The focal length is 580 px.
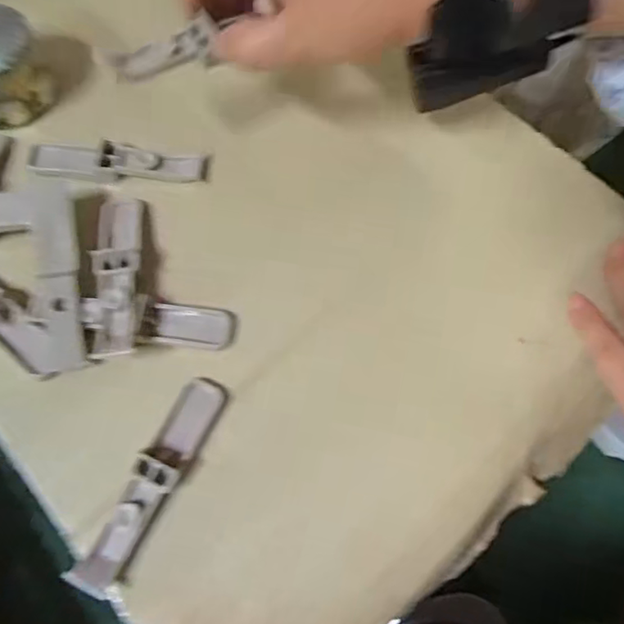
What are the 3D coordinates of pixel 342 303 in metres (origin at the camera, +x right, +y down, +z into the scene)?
(0.017, -0.005, 0.319)

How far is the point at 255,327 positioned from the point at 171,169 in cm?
11.0

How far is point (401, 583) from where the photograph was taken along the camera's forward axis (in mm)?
263

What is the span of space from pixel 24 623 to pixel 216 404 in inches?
17.91

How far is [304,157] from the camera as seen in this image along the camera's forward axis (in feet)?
1.137

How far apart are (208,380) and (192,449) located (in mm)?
34

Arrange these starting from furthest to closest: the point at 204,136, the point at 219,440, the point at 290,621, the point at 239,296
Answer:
1. the point at 204,136
2. the point at 239,296
3. the point at 219,440
4. the point at 290,621

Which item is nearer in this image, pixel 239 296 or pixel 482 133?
pixel 239 296

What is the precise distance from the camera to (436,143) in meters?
0.347

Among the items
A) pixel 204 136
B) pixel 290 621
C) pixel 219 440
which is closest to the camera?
pixel 290 621

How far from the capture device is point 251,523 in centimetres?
26.5

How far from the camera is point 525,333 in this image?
1.016 feet

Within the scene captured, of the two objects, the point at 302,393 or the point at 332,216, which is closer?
the point at 302,393

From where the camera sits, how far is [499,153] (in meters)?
0.348

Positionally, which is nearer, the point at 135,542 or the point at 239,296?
the point at 135,542

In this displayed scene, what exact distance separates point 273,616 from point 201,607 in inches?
1.24

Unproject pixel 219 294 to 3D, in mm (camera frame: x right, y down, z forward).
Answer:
(-50, -10, 313)

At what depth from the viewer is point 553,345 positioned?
0.307 metres

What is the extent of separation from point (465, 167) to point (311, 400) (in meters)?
0.166

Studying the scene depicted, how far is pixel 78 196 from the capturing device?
0.328 m

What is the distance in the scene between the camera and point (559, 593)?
50.1cm

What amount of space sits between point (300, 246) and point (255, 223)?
0.030 m

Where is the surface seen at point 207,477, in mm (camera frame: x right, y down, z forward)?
(-49, 77, 272)
